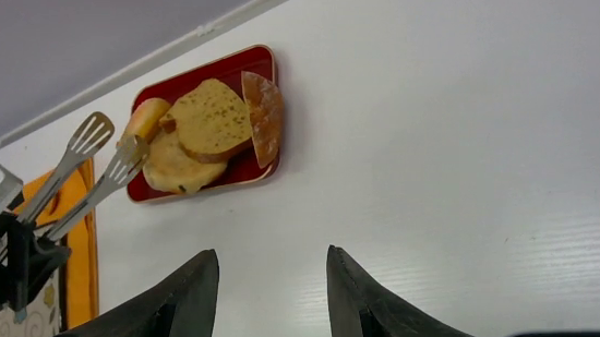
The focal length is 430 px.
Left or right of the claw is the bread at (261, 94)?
Left
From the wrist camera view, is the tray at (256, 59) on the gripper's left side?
Yes
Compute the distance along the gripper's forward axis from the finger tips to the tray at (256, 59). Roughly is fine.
About 0.37 meters
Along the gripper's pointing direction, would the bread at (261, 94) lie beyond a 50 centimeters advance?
No
